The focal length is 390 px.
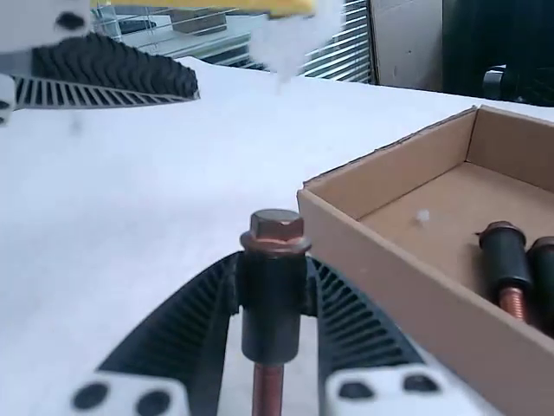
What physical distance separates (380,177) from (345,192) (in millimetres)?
28

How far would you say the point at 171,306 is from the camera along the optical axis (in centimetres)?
9.7

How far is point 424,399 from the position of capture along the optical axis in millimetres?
72

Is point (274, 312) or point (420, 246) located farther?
point (420, 246)

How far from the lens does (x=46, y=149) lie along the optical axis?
461 mm

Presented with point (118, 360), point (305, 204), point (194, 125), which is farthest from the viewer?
point (194, 125)

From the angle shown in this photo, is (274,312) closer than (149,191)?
Yes

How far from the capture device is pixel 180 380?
7.8 cm

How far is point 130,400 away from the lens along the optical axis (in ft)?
0.228

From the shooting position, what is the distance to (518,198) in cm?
24.5

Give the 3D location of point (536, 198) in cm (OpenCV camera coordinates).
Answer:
(16.3, -0.2, 24.3)

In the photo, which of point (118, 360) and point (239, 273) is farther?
point (239, 273)

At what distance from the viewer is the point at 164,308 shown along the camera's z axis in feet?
0.315

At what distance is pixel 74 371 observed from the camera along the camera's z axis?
193mm

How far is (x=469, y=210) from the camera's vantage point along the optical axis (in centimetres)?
24.2

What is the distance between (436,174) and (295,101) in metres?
0.220

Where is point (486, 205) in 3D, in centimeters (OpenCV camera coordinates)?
(13.2, 0.2, 24.4)

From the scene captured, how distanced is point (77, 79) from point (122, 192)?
8.99 inches

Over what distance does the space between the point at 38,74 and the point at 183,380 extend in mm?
99

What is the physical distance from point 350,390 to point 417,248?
6.43 inches

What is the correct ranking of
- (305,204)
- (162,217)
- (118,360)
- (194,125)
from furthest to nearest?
(194,125) → (162,217) → (305,204) → (118,360)

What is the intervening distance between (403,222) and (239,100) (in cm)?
31.1

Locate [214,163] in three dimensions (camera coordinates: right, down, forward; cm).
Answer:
(-5.3, -3.5, 35.6)
